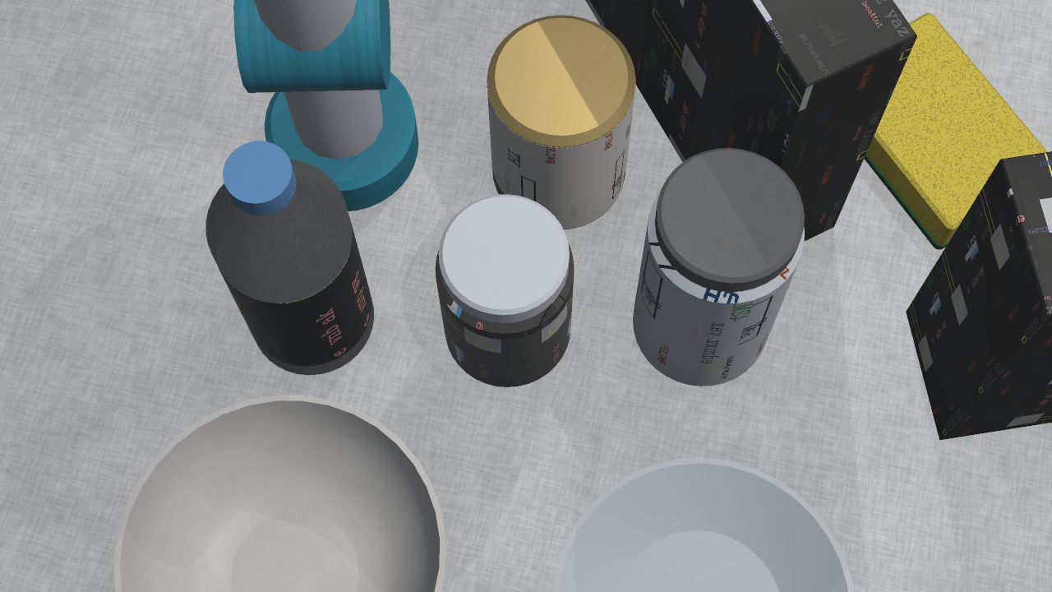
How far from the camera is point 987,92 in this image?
86.6 cm

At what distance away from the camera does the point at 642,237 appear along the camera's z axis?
0.870m

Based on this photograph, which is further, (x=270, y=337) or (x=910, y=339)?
(x=910, y=339)

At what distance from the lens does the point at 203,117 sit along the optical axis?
2.947 feet

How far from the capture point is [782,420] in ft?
2.728

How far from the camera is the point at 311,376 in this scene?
2.763ft

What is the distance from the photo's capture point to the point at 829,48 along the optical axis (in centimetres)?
67.6

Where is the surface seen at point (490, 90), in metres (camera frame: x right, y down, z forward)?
(-0.018, -0.102, 0.782)

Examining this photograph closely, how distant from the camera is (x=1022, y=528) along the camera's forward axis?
81.0 centimetres

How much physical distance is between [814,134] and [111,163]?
1.313 ft

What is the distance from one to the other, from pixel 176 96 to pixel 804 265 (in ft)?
1.205

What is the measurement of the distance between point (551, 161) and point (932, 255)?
227 mm

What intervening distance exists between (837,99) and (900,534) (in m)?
0.242

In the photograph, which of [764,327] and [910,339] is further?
[910,339]

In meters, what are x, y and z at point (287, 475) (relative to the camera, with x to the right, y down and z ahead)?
(-0.123, 0.092, 0.812)

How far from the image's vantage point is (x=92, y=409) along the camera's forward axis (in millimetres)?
836

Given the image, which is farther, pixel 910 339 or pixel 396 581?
pixel 910 339
